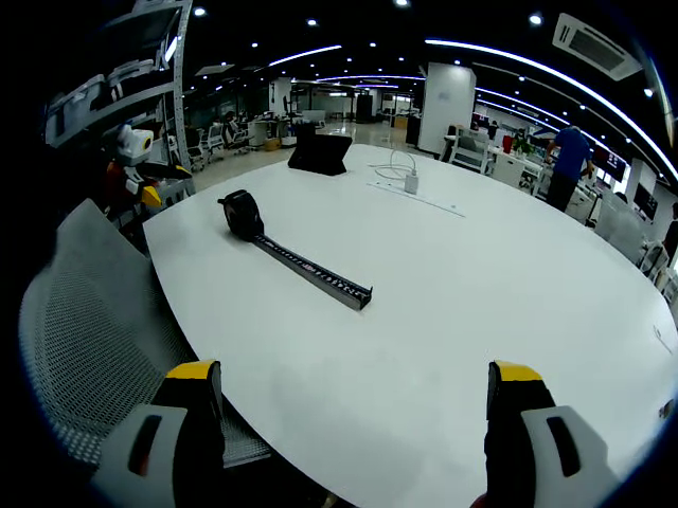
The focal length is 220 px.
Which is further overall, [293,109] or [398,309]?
[293,109]

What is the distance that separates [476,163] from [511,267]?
2.789 metres

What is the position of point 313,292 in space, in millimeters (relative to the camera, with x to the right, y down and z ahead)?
(-47, 45, 306)

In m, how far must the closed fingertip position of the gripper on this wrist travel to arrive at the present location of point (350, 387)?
0.105

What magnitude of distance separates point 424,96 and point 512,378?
20.110 ft

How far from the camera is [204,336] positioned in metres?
0.235

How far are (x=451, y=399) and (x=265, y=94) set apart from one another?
7.327 m

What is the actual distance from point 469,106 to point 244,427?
6185mm

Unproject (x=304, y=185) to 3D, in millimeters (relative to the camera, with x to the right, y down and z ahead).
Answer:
(-123, -217, 622)

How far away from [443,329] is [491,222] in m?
0.408

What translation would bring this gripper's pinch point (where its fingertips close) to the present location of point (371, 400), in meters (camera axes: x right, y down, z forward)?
(0.020, 0.079, 0.068)

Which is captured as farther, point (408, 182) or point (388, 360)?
point (408, 182)

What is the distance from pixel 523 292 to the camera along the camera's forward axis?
1.021 ft

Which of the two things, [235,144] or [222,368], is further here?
[235,144]

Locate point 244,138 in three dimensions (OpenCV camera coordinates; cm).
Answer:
(-248.3, -295.3, 445.2)

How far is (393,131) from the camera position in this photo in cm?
527.7

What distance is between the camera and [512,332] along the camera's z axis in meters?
0.250

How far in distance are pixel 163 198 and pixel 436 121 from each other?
570.7 cm

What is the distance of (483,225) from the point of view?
0.490 m

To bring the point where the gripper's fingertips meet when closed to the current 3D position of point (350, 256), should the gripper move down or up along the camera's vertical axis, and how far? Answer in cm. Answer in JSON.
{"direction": "up", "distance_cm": 6.8}

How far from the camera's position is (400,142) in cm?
500.8

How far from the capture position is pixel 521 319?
26.8cm

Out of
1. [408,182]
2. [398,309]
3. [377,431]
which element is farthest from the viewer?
[408,182]

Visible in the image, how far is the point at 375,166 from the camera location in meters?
0.814

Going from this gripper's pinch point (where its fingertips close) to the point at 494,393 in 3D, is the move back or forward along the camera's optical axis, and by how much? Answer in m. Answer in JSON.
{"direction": "back", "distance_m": 0.047}

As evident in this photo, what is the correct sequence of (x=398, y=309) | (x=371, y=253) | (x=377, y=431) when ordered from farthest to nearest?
(x=371, y=253)
(x=398, y=309)
(x=377, y=431)

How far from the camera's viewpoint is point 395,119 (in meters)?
5.250
